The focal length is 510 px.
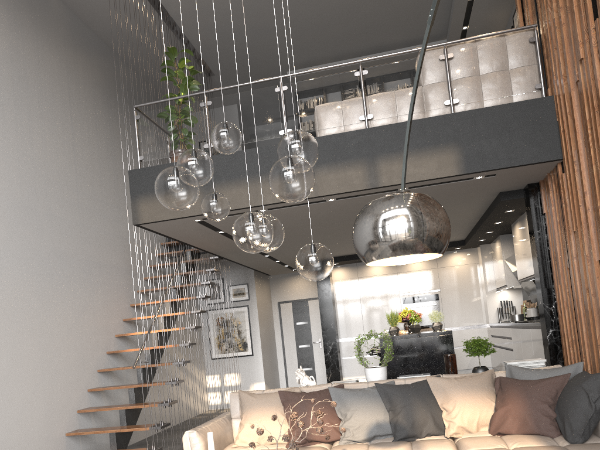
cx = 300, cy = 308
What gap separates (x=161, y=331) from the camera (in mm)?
6955

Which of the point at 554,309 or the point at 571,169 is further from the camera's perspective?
the point at 554,309

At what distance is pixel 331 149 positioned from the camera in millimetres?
5126

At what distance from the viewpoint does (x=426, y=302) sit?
9504 millimetres

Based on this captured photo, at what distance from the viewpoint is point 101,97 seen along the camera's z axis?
24.4 ft

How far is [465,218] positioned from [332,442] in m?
4.16

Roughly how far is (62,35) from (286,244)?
3.99 m

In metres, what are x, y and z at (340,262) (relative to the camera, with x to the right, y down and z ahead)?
(0.75, -0.85, 9.46)

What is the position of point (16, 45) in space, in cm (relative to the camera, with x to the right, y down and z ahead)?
(-319, -296, 577)

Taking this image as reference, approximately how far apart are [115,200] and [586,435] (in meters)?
6.63

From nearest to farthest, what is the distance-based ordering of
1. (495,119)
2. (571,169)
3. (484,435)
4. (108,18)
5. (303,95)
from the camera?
(484,435) → (571,169) → (495,119) → (303,95) → (108,18)

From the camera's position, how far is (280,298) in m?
11.2

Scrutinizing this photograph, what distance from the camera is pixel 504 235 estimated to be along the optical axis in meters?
8.17

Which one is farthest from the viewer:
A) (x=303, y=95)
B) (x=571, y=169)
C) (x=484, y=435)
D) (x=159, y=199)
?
(x=303, y=95)

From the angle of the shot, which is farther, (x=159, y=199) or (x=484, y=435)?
(x=484, y=435)

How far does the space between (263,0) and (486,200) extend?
417 centimetres

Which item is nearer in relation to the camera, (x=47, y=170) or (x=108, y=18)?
(x=47, y=170)

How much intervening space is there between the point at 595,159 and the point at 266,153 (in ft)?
9.70

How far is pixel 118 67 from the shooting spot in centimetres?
803

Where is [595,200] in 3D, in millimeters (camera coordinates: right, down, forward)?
(2332, -850, 4045)

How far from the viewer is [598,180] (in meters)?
3.96

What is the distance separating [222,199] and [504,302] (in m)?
6.97

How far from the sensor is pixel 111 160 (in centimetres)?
751
